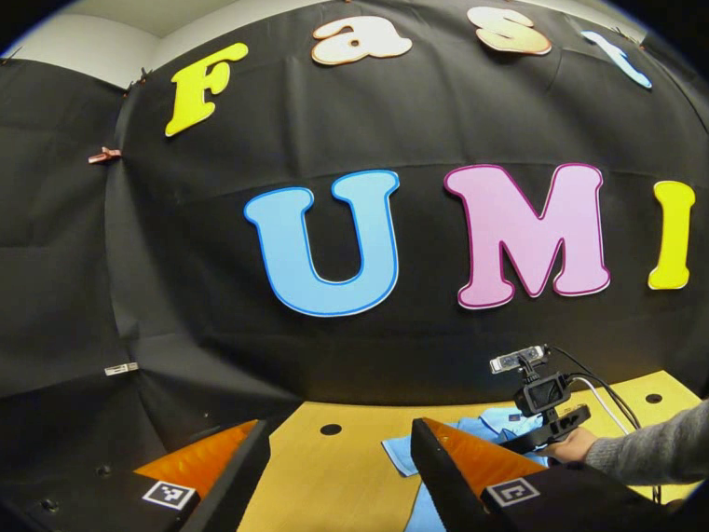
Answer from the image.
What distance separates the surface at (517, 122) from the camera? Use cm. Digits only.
47.7

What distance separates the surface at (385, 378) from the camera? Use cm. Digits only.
67.6

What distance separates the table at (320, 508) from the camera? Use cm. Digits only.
34.2

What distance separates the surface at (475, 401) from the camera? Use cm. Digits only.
64.9

